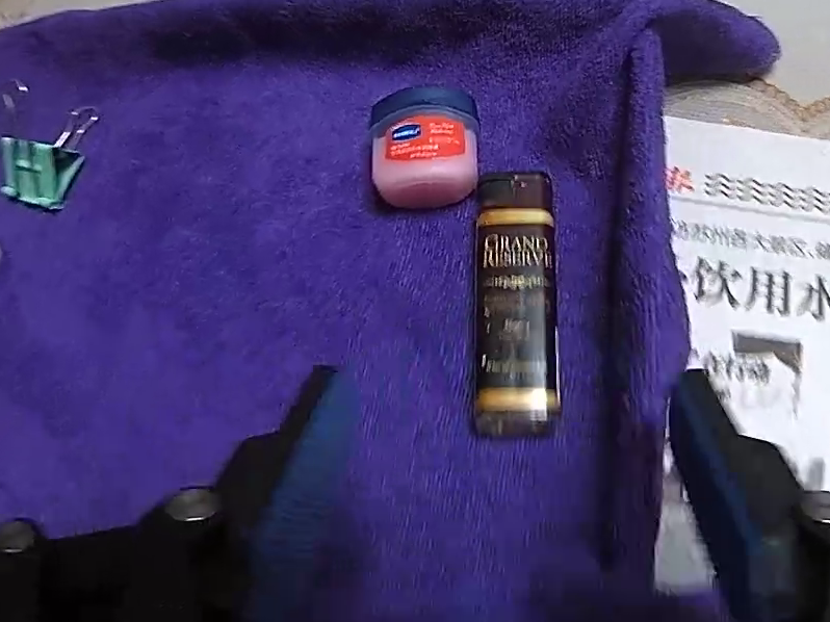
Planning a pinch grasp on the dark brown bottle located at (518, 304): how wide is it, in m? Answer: 0.022
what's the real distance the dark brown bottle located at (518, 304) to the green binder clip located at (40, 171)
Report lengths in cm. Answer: 20.1
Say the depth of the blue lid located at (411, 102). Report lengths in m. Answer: 0.198
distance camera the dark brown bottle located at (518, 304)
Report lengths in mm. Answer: 172
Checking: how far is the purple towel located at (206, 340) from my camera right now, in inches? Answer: 7.2
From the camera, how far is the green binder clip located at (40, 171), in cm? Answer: 20.9
